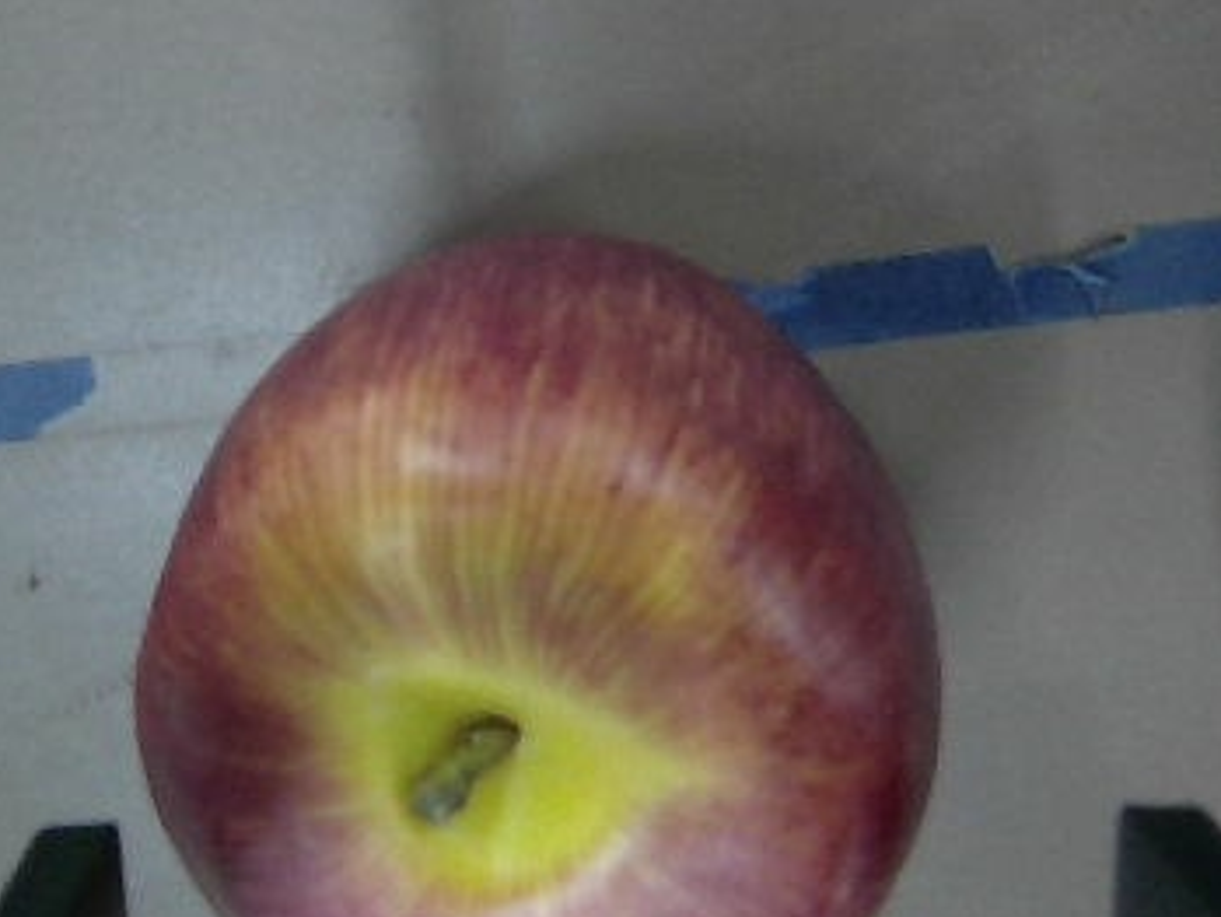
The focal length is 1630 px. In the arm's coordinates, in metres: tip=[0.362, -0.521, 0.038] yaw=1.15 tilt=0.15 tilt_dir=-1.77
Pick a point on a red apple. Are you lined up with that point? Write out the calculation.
Red apple: pixel (540, 677)
Going straight down, the gripper lands at: (609, 852)
Error right in the picture: about -0.004 m
Error up in the picture: about 0.028 m
Picture right, in the arm's axes = (cos(yaw), sin(yaw)) = (cos(1.15), sin(1.15)) = (0.408, 0.913)
Picture up, in the arm's axes = (-sin(yaw), cos(yaw)) = (-0.913, 0.408)
Move = error right * picture right + error up * picture up = -0.004 * (0.408, 0.913) + 0.028 * (-0.913, 0.408) = (-0.027, 0.008) m
New position = tip + move = (0.362, -0.521) + (-0.027, 0.008) = (0.335, -0.513) m
Length of the move = sqrt((-0.027)^2 + 0.008^2) = 0.028 m
Lined up (within 0.02 m)? 0.028 >= 0.02, so no
